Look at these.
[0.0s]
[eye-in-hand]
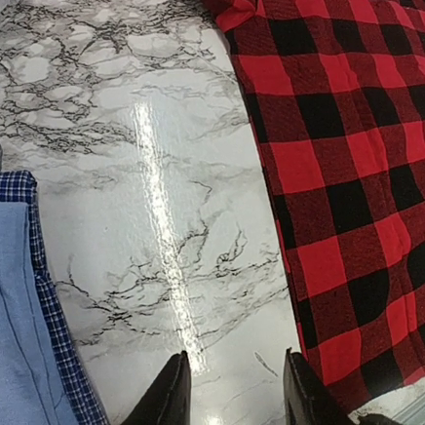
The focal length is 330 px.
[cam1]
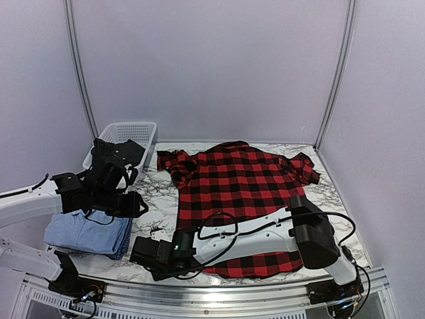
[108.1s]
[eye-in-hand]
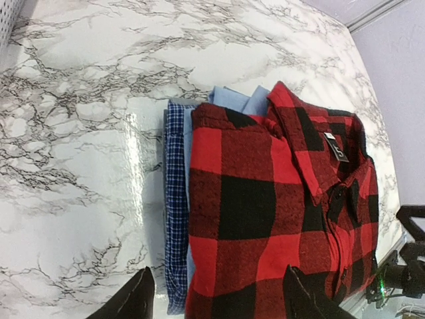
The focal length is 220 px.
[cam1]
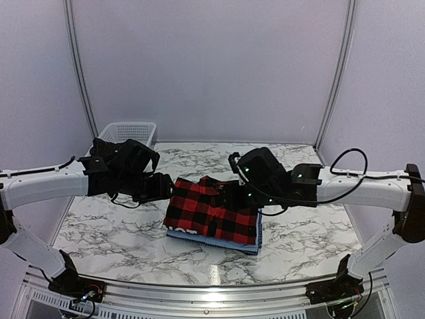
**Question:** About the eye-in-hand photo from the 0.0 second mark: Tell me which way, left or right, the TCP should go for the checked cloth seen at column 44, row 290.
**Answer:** left

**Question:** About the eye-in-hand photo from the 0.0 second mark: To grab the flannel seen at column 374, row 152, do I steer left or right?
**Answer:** right

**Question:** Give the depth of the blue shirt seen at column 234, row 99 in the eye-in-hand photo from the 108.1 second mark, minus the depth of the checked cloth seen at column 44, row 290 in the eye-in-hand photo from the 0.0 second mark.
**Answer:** 1.8 in

